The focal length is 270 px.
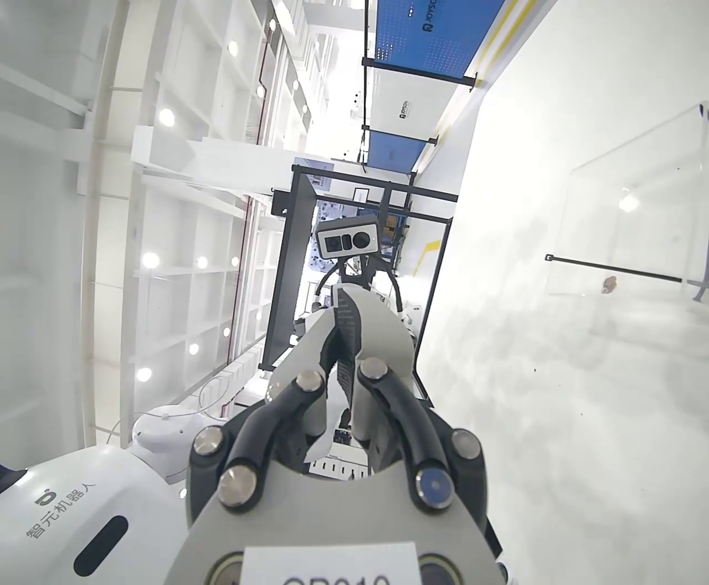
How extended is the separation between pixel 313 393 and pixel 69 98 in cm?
357.4

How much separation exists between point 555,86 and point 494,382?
35.0 cm

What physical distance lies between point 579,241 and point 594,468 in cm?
17.6

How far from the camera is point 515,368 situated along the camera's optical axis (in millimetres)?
283

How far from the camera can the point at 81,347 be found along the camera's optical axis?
249.2 centimetres

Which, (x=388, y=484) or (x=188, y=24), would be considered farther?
(x=188, y=24)

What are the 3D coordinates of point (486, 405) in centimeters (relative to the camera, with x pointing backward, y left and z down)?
(-32.2, -16.7, 14.7)

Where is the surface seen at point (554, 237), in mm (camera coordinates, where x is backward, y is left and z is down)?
(-262, -204, -46)

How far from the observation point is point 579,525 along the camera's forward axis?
0.169 meters

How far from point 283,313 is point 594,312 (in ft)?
3.028

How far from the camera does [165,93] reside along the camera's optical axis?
9.020 ft

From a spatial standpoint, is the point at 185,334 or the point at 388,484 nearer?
the point at 388,484

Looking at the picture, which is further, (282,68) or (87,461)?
(282,68)

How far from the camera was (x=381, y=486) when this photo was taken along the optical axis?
62 millimetres

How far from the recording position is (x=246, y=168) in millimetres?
2834

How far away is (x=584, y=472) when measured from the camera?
0.178 m

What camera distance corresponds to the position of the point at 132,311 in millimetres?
2698

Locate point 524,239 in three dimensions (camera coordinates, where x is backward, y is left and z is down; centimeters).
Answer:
(-31.1, -20.5, -5.2)

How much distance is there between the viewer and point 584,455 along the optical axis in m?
0.182

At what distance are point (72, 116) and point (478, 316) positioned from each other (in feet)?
11.588

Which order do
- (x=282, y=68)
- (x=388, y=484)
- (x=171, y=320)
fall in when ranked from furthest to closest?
(x=282, y=68), (x=171, y=320), (x=388, y=484)

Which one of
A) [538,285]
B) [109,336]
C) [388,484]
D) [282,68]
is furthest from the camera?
[282,68]

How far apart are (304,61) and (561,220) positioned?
18.317ft
